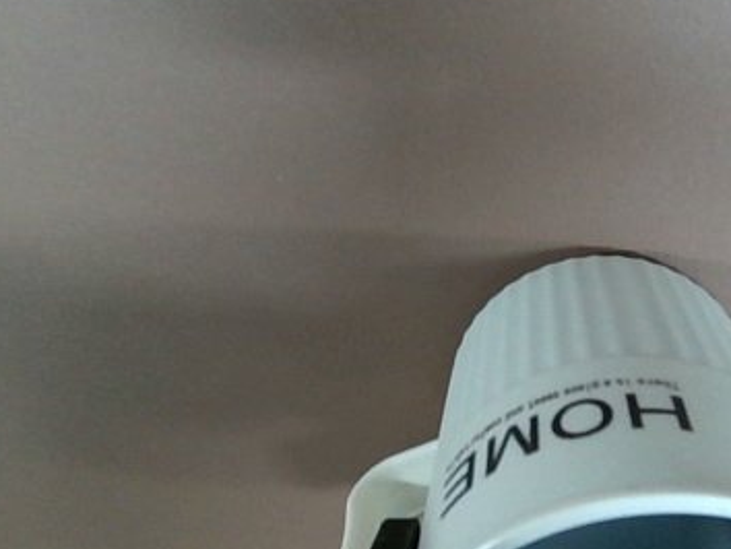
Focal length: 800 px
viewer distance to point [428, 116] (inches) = 7.7
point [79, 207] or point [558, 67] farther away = point [79, 207]
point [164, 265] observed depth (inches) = 9.0
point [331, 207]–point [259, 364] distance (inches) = 2.1
